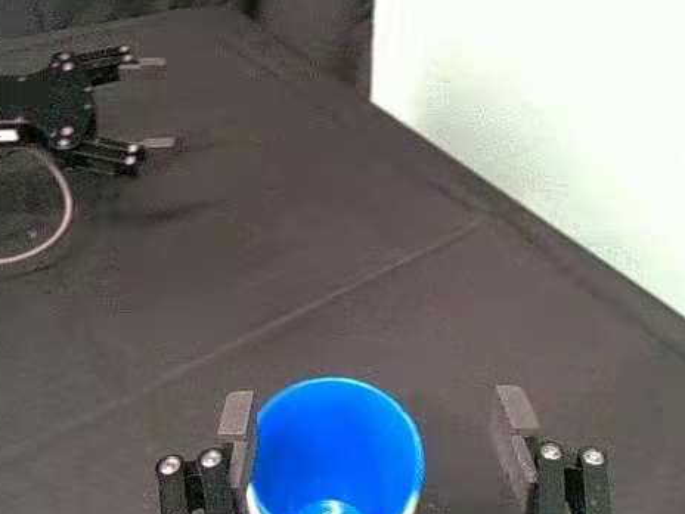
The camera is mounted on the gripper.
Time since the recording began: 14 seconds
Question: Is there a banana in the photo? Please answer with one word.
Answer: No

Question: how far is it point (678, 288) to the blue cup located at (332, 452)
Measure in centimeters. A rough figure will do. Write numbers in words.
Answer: fifty-seven centimetres

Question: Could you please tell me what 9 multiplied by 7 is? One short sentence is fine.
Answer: 9 multiplied by 7 is 63.

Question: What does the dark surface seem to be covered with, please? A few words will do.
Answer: Dark fabric, it seems

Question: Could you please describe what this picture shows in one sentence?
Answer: A blue cup sits between the fingers of a gripper over a dark, cloth-like surface, with another black robotic gripper at the upper left and a pale panel at the upper right.

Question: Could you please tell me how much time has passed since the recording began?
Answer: 14 seconds have passed since the recording began.

